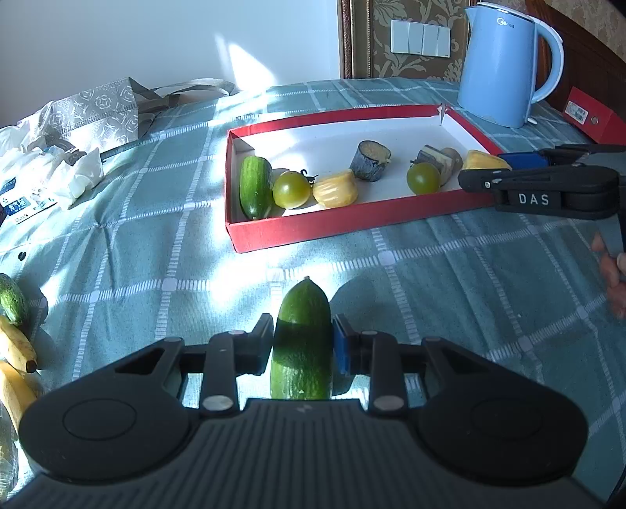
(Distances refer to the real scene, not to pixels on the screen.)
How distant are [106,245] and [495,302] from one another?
378mm

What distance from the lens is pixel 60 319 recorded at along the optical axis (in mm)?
205

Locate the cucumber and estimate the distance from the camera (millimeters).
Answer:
[303,341], 130 millimeters

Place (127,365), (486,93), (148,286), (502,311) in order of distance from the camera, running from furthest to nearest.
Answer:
(486,93) → (148,286) → (502,311) → (127,365)

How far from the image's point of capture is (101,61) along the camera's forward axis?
0.516m

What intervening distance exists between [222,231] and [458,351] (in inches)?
9.00

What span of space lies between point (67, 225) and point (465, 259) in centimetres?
46.9

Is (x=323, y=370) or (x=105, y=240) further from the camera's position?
(x=105, y=240)

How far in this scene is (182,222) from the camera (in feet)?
0.907

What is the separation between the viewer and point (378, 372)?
74 mm

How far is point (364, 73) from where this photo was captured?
0.609m

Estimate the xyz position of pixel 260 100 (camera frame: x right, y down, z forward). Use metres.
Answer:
(-0.080, -0.274, 0.489)

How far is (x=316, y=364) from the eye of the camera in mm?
125

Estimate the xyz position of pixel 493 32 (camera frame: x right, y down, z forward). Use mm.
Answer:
(328, -372, 315)

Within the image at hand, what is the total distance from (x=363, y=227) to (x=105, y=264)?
25.5 centimetres

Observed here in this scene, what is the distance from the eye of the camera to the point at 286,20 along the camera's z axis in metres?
0.552

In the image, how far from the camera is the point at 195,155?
0.372m

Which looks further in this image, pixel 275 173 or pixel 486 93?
pixel 486 93
